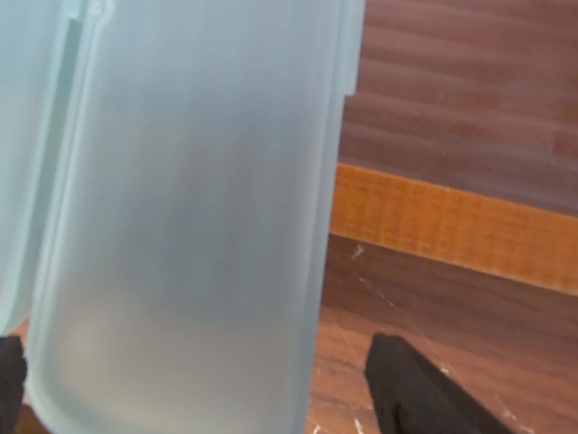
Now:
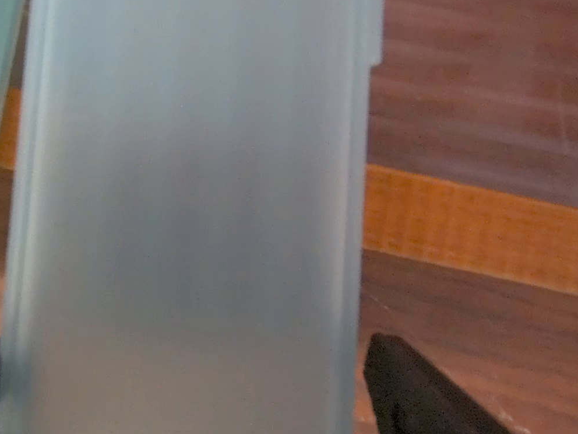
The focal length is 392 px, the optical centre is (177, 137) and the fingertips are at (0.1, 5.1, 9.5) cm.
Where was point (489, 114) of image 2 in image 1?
[496, 131]
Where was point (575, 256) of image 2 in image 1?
[560, 256]
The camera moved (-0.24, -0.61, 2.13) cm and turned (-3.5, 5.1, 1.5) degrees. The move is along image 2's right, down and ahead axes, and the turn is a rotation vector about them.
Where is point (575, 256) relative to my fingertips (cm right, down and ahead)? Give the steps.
Same point in image 1: (560, 256)
Lens distortion: small
Without the rotation = (560, 256) rotated by (3.5, -5.1, -1.5) degrees = (495, 214)
Disparity in x = 495 - 575 = -80 px
Pixels from centre = 495 - 177 = 318 px
Depth = (focal length * move right - pixels from centre * move ahead) / disparity = (392 * (-0.24) - 318 * 2.13) / (-80) = (-94.08 - 677.34) / (-80) = -771.42 / (-80) = 9.6 cm
Right of the camera ~ 9.8 cm
Down from the camera ~ 2.7 cm
Offset = (right, down, depth) - fingertips = (9.8, 2.7, 9.6) - (0.1, 5.1, 9.5) = (9.7, -2.4, 0.1) cm
Between the fingers? no
